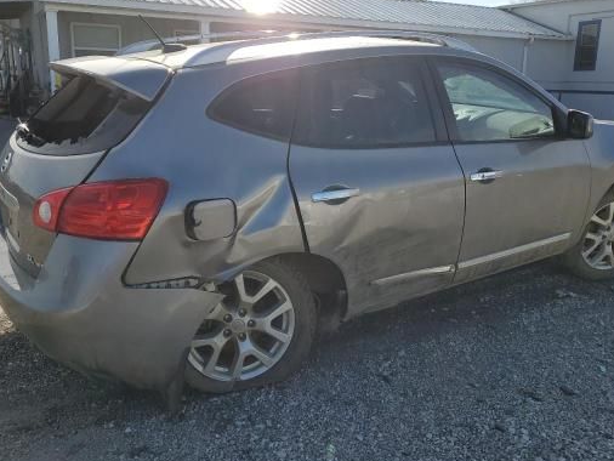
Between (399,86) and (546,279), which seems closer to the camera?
(399,86)

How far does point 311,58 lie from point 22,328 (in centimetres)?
185

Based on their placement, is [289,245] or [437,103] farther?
[437,103]

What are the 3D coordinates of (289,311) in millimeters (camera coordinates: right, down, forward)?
(-88, 403, 2958)

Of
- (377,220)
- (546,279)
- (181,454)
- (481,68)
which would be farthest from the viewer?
(546,279)

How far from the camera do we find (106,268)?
235 centimetres

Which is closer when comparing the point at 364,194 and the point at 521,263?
the point at 364,194

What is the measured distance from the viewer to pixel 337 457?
2500mm

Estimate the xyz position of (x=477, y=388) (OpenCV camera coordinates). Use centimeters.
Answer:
(87, 80, 302)

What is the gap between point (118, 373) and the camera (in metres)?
2.50

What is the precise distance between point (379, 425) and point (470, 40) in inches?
696

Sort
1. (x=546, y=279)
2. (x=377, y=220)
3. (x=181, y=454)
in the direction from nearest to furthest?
(x=181, y=454), (x=377, y=220), (x=546, y=279)

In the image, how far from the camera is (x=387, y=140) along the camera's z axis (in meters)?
3.13

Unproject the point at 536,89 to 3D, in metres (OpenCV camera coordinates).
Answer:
(1.48, -0.91, 3.81)

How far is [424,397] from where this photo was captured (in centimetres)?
294

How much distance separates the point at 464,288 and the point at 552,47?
1899 cm

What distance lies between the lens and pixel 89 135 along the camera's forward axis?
2.60 m

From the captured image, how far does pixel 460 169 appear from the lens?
331cm

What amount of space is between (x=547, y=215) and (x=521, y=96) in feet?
2.56

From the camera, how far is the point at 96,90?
111 inches

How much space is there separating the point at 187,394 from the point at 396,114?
182 centimetres

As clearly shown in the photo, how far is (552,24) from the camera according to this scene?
2123cm

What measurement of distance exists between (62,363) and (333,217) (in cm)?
138
